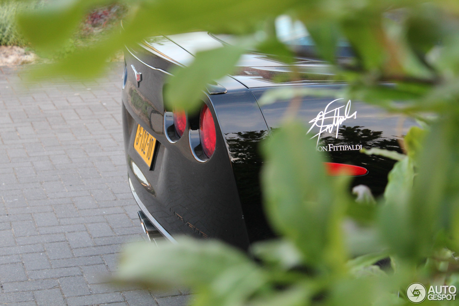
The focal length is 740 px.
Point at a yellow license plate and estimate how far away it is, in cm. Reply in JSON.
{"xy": [144, 145], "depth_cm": 267.5}
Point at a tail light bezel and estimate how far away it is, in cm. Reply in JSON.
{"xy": [199, 136], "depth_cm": 231.3}
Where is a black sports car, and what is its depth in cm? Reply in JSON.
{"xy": [230, 137], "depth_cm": 220.4}
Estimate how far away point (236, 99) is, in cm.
223.6
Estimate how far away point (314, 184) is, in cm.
97.6
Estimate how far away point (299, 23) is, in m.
0.980
